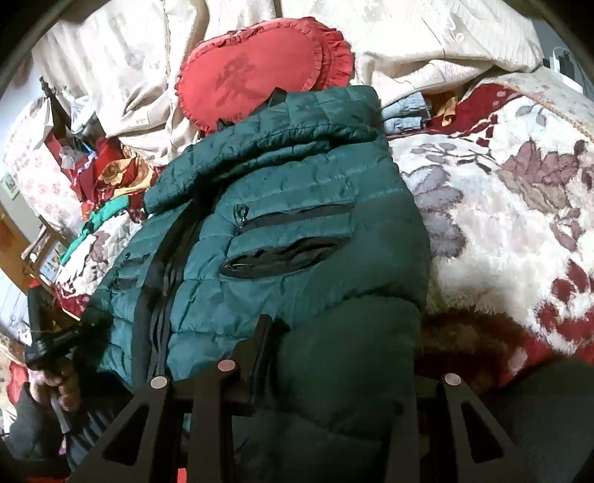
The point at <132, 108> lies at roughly 22.7 in from the camera.
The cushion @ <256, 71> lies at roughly 14.0 in from the camera.
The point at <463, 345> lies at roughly 4.2 in from the camera.
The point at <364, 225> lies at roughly 5.3 in from the camera.
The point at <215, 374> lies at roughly 2.7 in from the camera.
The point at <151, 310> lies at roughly 7.2 in from the camera.
